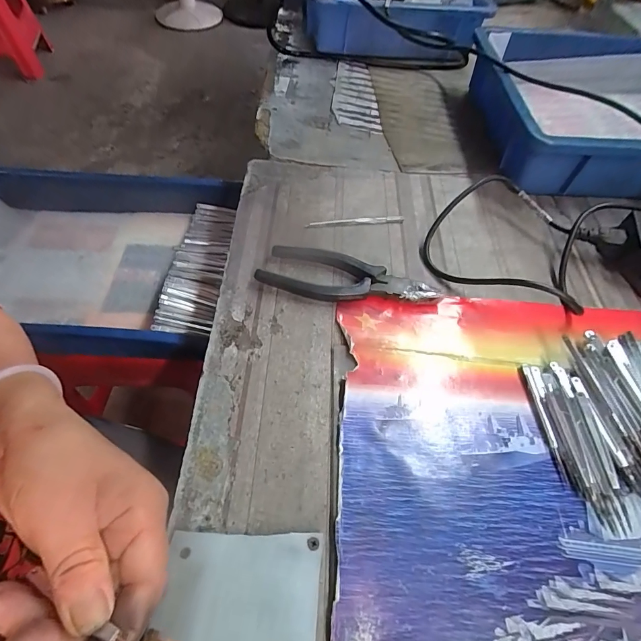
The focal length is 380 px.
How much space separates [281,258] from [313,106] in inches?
10.97

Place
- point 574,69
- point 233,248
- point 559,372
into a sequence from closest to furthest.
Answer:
point 559,372
point 233,248
point 574,69

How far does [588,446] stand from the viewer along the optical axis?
0.279 metres

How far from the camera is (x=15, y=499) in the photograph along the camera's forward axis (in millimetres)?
179

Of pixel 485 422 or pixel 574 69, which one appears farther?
pixel 574 69

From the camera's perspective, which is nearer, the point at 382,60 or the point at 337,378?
the point at 337,378

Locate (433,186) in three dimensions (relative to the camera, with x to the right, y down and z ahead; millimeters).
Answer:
(135, -161, 453)

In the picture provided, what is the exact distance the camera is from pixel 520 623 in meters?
0.230

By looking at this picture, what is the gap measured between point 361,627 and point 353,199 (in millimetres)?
371

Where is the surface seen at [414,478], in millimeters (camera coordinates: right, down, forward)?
(67, 113, 271)

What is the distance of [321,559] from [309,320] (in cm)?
18.0

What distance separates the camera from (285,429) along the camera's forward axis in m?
0.284

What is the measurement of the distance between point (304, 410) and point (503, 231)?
297 mm

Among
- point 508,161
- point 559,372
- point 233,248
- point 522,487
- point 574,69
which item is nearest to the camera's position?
point 522,487

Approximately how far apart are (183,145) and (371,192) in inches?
47.81

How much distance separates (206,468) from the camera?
10.41 inches

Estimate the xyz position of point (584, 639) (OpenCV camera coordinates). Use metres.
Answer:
(0.158, 0.192, 0.228)

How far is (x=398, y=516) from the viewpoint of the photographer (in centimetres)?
25.7

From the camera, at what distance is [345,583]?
232 mm

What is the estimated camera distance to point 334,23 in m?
0.557

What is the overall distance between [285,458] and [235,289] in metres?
0.156

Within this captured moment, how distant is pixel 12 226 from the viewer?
0.570 m

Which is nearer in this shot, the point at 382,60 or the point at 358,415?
the point at 358,415
